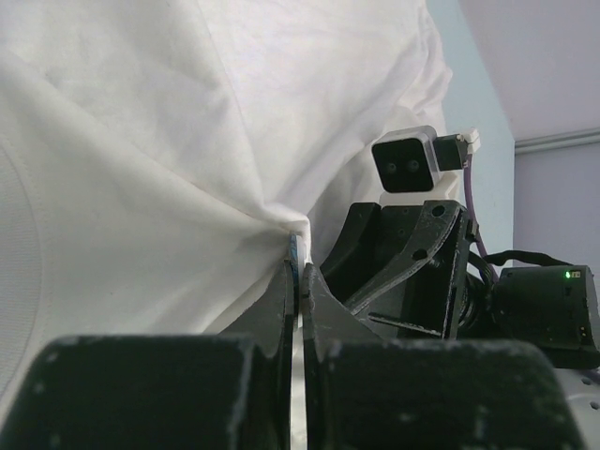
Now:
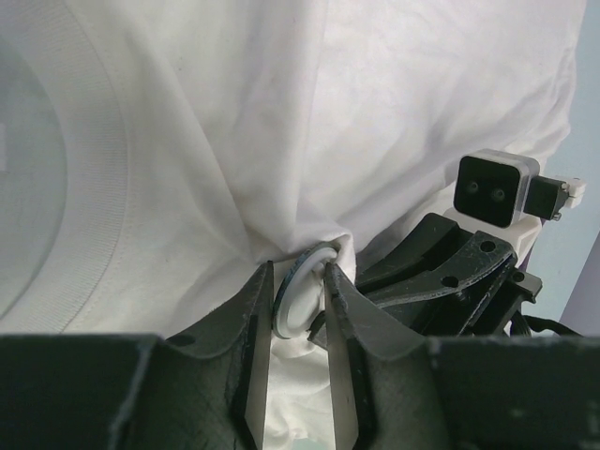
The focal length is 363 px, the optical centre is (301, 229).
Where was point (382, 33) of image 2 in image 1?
[242, 24]
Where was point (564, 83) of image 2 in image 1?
[429, 36]
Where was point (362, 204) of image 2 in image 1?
[284, 186]
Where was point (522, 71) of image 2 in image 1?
[388, 33]
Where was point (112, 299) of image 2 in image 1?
hidden
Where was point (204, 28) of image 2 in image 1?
[56, 52]
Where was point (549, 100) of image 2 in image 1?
[422, 53]
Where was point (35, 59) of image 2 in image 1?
out of view
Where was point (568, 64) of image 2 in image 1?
[425, 19]
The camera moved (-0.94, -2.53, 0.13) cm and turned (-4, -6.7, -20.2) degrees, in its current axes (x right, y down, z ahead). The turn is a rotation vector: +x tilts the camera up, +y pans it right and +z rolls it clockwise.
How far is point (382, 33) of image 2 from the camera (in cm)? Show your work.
In image 1: (242, 24)
Lens distortion: small
Corrected for the turn = (242, 24) rotated by (4, 6.7, 20.2) degrees = (364, -11)
Shift in y = -11 - 33 = -44 px
Pixels from centre = -11 - 229 = -240 px
Depth = (focal length * move down - pixels from centre * move ahead) / shift = (363 * (-2.53) - (-240) * 0.13) / (-44) = (-918.39 - (-31.2)) / (-44) = -887.19 / (-44) = 20.2 cm
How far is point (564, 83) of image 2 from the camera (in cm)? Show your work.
In image 1: (429, 36)
Lens distortion: small
Corrected for the turn = (429, 36) rotated by (4, 6.7, 20.2) degrees = (555, 60)
Shift in y = 60 - 83 = -23 px
Pixels from centre = 60 - 229 = -169 px
Depth = (focal length * move down - pixels from centre * move ahead) / shift = (363 * (-2.53) - (-169) * 0.13) / (-23) = (-918.39 - (-21.97)) / (-23) = -896.42 / (-23) = 39.0 cm
